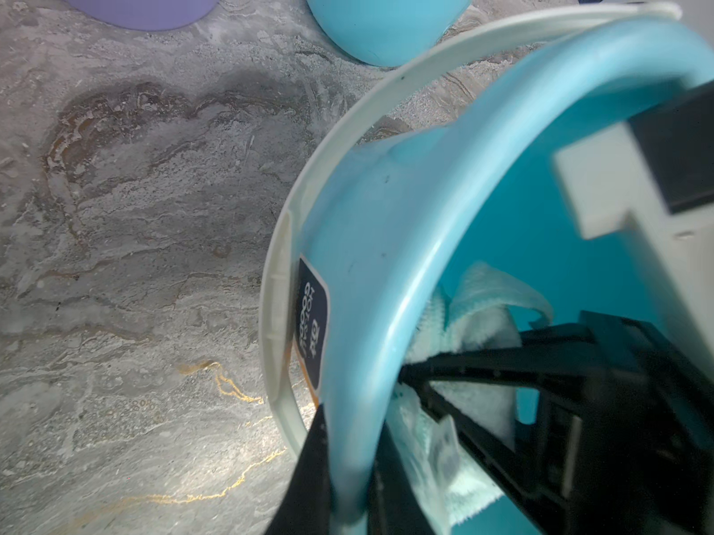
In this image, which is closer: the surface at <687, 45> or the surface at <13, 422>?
the surface at <687, 45>

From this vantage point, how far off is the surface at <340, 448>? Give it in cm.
6.8 cm

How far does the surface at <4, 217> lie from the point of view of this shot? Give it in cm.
19.8 cm

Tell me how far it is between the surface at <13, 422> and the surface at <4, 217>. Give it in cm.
12.7 cm

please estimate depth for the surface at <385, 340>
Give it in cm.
6.5 cm

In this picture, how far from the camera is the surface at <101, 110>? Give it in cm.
22.3 cm

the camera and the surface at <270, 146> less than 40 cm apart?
yes

